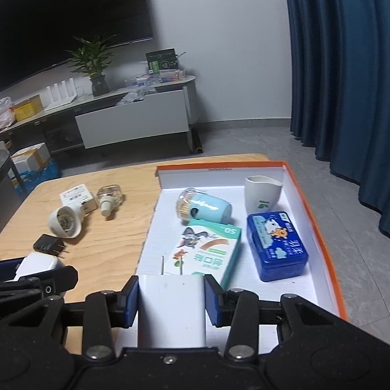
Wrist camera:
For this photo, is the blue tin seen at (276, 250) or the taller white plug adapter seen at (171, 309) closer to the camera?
the taller white plug adapter
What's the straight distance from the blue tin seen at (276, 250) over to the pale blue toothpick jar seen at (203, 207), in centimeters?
around 11.4 centimeters
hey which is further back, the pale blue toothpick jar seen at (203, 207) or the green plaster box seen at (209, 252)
the pale blue toothpick jar
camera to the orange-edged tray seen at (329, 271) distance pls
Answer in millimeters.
around 211 millimeters
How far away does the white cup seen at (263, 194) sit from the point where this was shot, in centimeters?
around 31.2 centimeters
